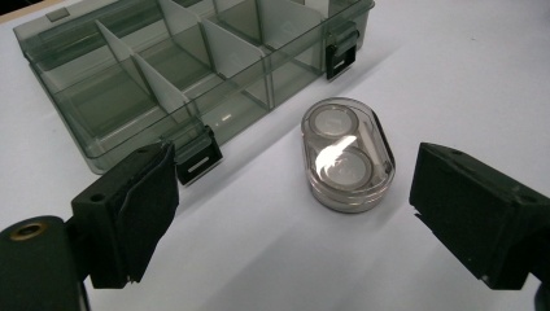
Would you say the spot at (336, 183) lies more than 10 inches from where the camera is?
nope
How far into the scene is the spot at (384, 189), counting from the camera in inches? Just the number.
4.9
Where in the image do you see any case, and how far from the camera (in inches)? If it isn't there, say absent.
(348, 154), 5.3 inches
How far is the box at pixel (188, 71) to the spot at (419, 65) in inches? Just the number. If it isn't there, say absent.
6.4
